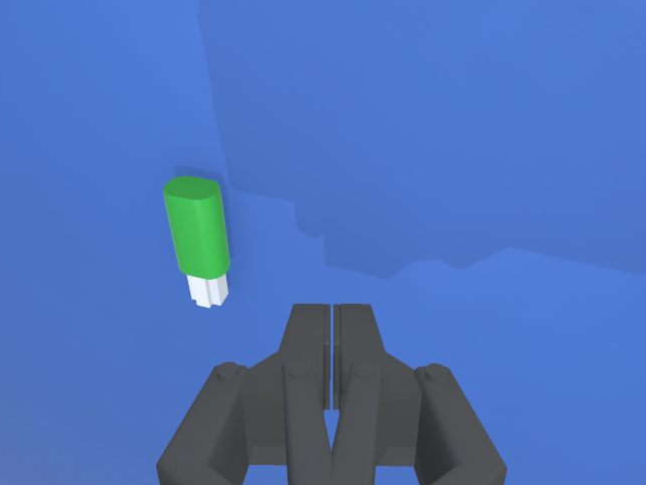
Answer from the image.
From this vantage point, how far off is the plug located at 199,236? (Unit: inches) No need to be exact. 6 in
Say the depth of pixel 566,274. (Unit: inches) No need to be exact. 5 in
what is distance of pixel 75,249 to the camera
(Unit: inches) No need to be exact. 8 in
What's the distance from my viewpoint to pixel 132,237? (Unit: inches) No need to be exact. 7 in
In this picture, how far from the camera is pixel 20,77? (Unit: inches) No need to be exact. 6 in
